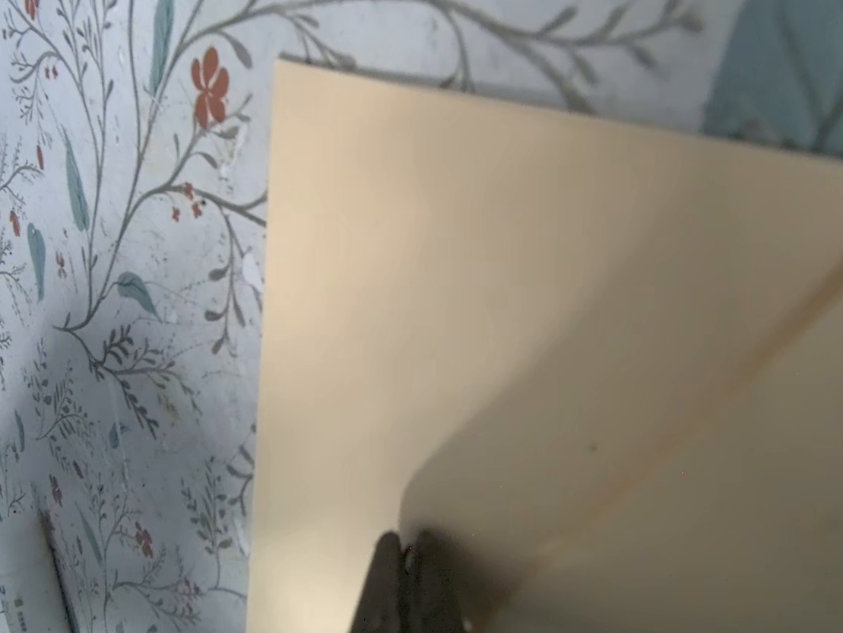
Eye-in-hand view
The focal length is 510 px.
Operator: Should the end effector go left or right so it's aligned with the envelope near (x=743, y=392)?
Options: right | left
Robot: right
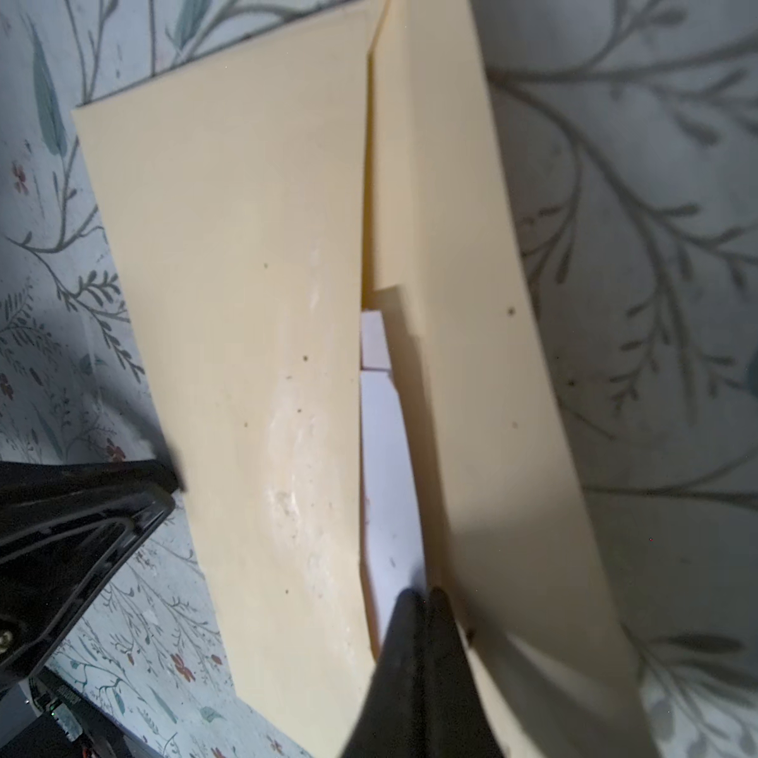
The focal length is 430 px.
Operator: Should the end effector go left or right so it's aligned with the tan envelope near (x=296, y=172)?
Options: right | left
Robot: left
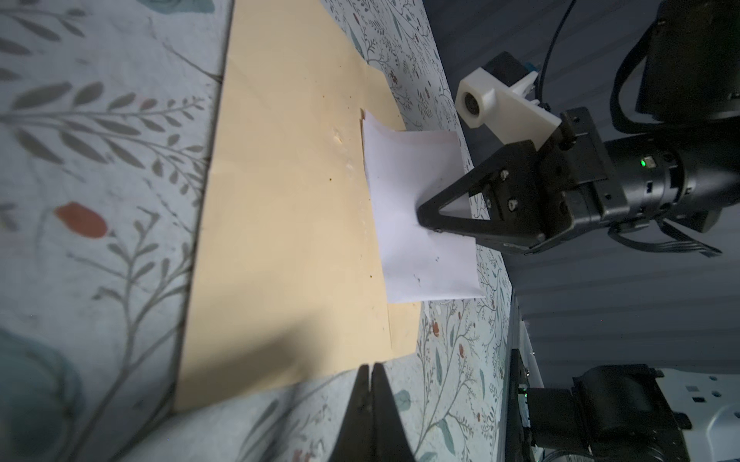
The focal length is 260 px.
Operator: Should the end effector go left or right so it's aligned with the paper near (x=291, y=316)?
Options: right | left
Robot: left
